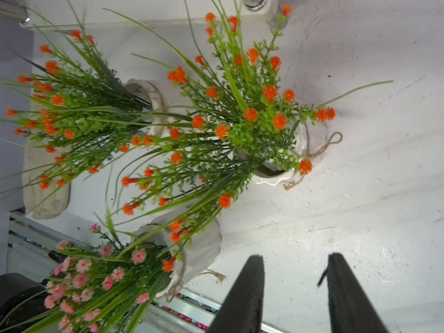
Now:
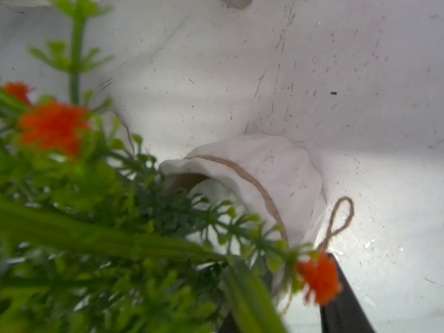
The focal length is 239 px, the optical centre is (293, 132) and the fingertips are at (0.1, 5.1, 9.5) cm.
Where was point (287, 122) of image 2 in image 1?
[303, 93]
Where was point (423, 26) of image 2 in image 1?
[375, 41]
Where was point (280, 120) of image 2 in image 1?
[299, 92]
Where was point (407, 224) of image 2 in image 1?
[367, 147]
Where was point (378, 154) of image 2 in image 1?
[352, 108]
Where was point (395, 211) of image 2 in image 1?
[361, 140]
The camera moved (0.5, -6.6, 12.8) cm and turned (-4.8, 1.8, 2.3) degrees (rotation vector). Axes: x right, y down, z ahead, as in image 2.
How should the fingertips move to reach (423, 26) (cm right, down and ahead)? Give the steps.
Match in image 1: (375, 41)
Lens distortion: small
Without the rotation = (375, 41) rotated by (4.8, -1.8, -2.3) degrees = (365, 15)
Shift in x = 365 - 423 = -58 px
Pixels from centre = 365 - 293 = 72 px
Depth = (focal length * move right - pixels from centre * move ahead) / shift = (239 * 0.5 - 72 * 12.8) / (-58) = (119.5 - 921.6) / (-58) = -802.1 / (-58) = 13.8 cm
Right of the camera ≈ 7.6 cm
Down from the camera ≈ -5.7 cm
Offset = (right, down, depth) - fingertips = (7.6, -5.7, 13.8) - (0.1, 5.1, 9.5) = (7.5, -10.8, 4.3) cm
Between the fingers? no
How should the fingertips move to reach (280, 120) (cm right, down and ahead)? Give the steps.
Match in image 1: (299, 92)
Lens distortion: small, but non-square pixels can throw off triangulation
Depth by eye ≈ 17.7 cm
Right of the camera = (x - centre x) * depth / focal length = (280 - 293) * 17.7 / 239 = -1.0 cm
Down from the camera = (y - centre y) * depth / focal length = (120 - 132) * 17.7 / 239 = -0.9 cm
Offset = (right, down, depth) - fingertips = (-1.0, -0.9, 17.7) - (0.1, 5.1, 9.5) = (-1.1, -6.0, 8.2) cm
Between the fingers? no
